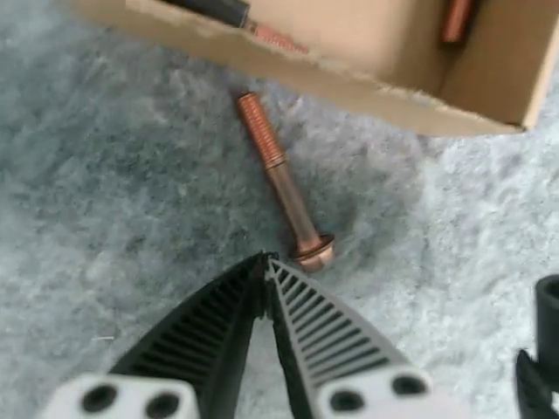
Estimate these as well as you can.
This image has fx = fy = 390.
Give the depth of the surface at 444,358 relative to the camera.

approximately 0.191 m

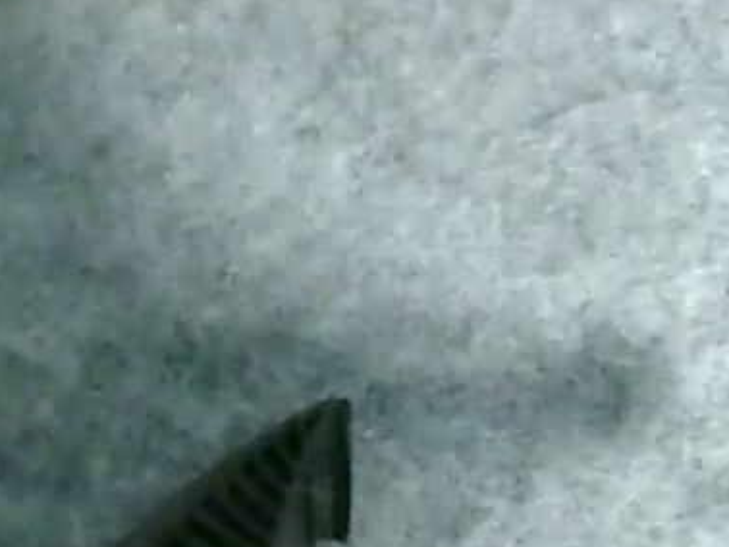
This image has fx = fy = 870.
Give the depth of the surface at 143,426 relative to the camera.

approximately 0.139 m

